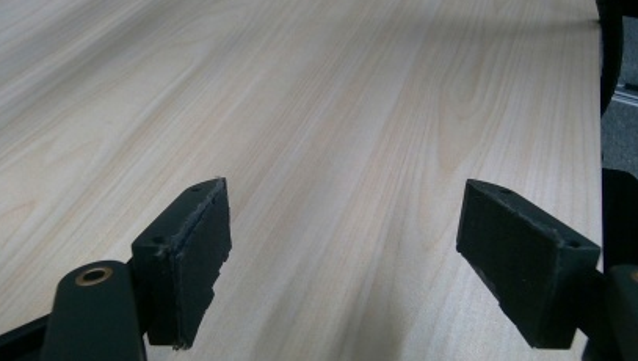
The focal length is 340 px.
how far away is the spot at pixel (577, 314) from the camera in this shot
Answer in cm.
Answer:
Somewhere near 6.9 cm.
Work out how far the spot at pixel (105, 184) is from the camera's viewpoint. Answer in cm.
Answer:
I'd say 15.8 cm.
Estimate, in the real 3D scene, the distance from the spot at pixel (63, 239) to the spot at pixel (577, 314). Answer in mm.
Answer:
~178 mm
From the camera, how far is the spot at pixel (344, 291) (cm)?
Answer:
13.4 cm from the camera.
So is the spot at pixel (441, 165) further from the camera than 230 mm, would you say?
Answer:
No
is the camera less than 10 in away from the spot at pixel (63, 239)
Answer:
Yes
